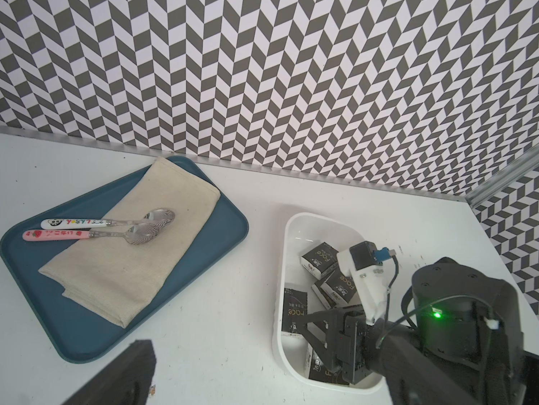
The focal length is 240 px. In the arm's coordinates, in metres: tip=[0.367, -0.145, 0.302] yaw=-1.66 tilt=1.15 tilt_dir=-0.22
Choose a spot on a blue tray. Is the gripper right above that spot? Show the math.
Blue tray: at (81, 334)
Going straight down, the gripper lands at: (189, 381)
Offset right in the image ≈ -0.147 m
Offset up in the image ≈ 0.046 m
Image right, in the arm's axes = (cos(yaw), sin(yaw)) = (cos(-1.66), sin(-1.66)) = (-0.089, -0.996)
Image up, in the arm's axes = (-sin(yaw), cos(yaw)) = (0.996, -0.089)
Move = offset right × image right + offset up × image up = -0.147 × (-0.089, -0.996) + 0.046 × (0.996, -0.089) = (0.059, 0.142) m
Goal = tip + move = (0.367, -0.145) + (0.059, 0.142) = (0.426, -0.003) m
Length of the move = √(0.059² + 0.142²) = 0.154 m
Lined up (within 0.02 m)? 0.154 ≥ 0.02, so no
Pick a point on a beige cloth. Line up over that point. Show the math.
Beige cloth: at (112, 275)
Going straight down, the gripper lands at: (189, 381)
Offset right in the image ≈ -0.129 m
Offset up in the image ≈ 0.117 m
Image right, in the arm's axes = (cos(yaw), sin(yaw)) = (cos(-1.66), sin(-1.66)) = (-0.089, -0.996)
Image up, in the arm's axes = (-sin(yaw), cos(yaw)) = (0.996, -0.089)
Move = offset right × image right + offset up × image up = -0.129 × (-0.089, -0.996) + 0.117 × (0.996, -0.089) = (0.128, 0.118) m
Goal = tip + move = (0.367, -0.145) + (0.128, 0.118) = (0.495, -0.027) m
Length of the move = √(0.128² + 0.118²) = 0.174 m
Already lined up (within 0.02 m)? 0.174 ≥ 0.02, so no
